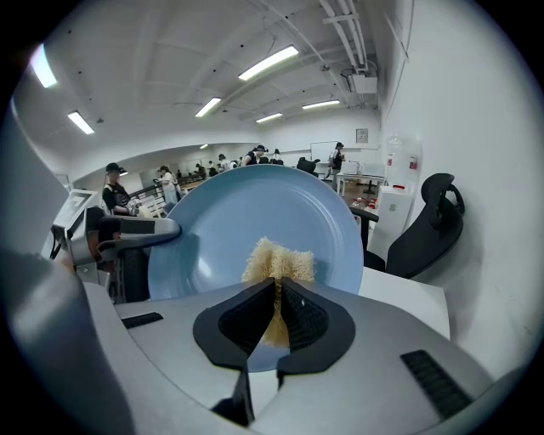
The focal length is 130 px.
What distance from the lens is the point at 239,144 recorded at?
580.2cm

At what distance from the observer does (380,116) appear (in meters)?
3.129

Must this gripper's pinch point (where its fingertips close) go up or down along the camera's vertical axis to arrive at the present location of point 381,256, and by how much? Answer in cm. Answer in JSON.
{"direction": "down", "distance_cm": 34.4}

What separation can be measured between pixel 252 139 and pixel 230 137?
1172 millimetres

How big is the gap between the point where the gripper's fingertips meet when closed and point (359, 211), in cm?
96.2

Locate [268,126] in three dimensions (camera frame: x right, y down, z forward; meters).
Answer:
(-0.503, -4.551, 5.591)

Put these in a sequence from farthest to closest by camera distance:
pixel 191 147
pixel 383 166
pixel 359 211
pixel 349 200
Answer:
1. pixel 191 147
2. pixel 349 200
3. pixel 383 166
4. pixel 359 211

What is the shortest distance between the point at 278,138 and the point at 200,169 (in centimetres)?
386.4

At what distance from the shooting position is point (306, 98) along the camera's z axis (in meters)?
3.539

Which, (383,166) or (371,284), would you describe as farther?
(383,166)

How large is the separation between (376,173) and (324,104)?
2.969 m

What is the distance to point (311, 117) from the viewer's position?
4.461 metres

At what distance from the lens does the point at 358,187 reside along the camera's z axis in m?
4.211

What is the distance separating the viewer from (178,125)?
3.125m

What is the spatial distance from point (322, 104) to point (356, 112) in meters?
1.540

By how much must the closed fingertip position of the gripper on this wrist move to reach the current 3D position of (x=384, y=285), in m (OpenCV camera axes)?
(0.326, 0.149, 0.189)

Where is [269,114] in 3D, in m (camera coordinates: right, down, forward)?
(-0.409, -4.555, 4.759)

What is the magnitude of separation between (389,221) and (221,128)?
6.034 meters

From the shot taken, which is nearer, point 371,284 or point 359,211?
point 371,284

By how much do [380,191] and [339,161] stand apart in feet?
10.458

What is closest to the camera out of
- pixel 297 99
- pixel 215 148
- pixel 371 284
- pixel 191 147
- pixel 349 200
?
pixel 371 284

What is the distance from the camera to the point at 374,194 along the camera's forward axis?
332.5 cm

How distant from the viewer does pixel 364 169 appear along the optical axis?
2.188 metres

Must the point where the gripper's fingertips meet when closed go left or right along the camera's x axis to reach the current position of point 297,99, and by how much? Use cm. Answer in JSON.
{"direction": "right", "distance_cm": 68.4}

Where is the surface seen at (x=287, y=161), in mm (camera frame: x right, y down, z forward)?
(452, -2701, 5903)

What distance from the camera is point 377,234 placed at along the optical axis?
3.499 feet
